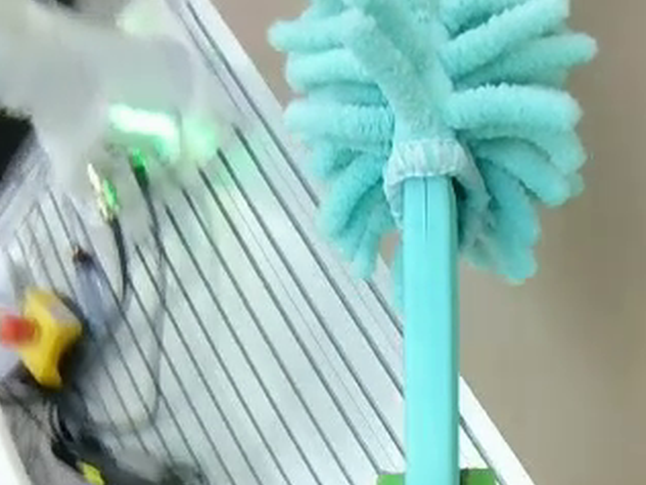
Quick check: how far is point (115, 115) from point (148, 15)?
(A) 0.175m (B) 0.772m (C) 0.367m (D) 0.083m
(A) 0.175m
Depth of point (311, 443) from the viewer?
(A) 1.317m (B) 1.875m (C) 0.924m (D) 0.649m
(D) 0.649m
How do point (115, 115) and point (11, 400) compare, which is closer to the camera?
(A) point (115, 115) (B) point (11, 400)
(A) point (115, 115)
